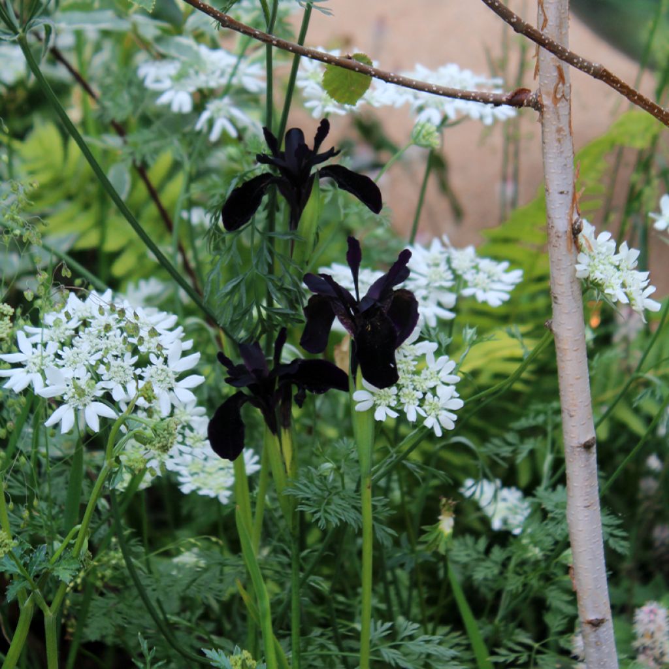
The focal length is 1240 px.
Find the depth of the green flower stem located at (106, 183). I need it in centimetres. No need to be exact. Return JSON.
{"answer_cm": 62}
